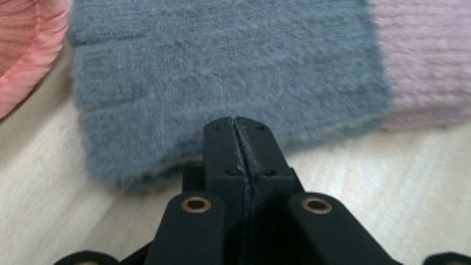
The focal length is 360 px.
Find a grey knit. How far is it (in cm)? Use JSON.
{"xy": [223, 30], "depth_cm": 12.0}
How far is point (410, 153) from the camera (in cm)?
13.9
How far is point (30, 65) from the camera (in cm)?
11.6
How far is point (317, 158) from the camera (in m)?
0.133
